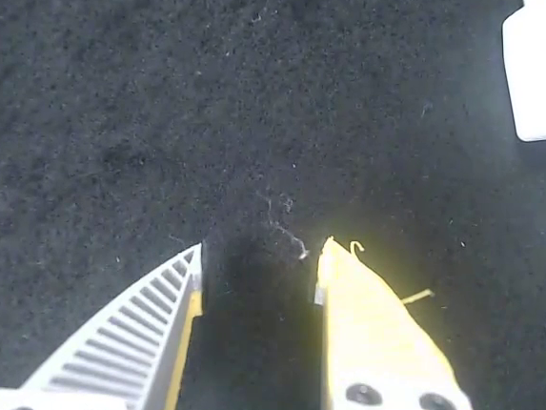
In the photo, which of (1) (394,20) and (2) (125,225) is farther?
(1) (394,20)

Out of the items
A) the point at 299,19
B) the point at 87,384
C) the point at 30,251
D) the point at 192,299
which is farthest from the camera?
the point at 299,19

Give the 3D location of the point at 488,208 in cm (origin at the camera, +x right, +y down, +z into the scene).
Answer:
(7.6, 0.1, 15.9)

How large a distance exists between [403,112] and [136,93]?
9.1 cm

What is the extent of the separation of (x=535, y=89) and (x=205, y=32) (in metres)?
0.116

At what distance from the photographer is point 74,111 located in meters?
0.132

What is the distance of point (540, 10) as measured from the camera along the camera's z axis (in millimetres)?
153

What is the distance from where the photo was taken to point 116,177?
133 millimetres

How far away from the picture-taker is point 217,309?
137mm

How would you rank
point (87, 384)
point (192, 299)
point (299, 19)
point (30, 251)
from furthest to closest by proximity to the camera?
point (299, 19) > point (30, 251) > point (192, 299) > point (87, 384)

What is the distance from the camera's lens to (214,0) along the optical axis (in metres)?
0.144

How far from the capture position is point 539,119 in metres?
0.157

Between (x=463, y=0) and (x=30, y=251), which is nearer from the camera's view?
(x=30, y=251)

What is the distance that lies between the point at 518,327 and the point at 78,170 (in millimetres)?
157

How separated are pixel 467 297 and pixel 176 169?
0.108 metres

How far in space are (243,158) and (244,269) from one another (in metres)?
0.036

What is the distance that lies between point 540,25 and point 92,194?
0.528 ft

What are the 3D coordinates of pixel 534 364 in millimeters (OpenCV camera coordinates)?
(91, 56, 158)

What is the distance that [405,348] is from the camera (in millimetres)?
87

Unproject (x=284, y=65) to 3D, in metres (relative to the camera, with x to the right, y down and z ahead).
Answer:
(0.004, -0.048, 0.147)

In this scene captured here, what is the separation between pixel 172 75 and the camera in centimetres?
13.9

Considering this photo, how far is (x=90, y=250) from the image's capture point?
130mm
